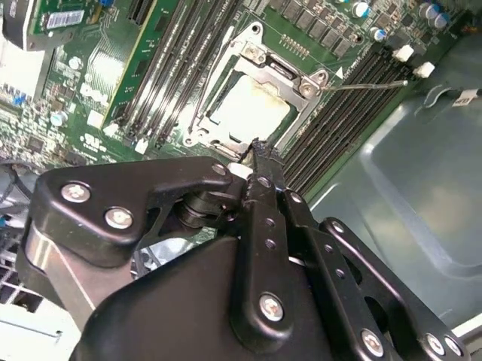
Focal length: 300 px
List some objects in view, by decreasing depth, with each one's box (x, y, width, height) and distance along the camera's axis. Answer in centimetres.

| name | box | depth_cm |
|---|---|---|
| black RAM slot | [285, 45, 125, 149] | 22.8 |
| black RAM slot | [124, 0, 74, 138] | 21.7 |
| black RAM slot | [152, 2, 71, 127] | 20.9 |
| black RAM slot | [135, 2, 68, 135] | 20.3 |
| green computer motherboard | [0, 0, 465, 196] | 19.2 |

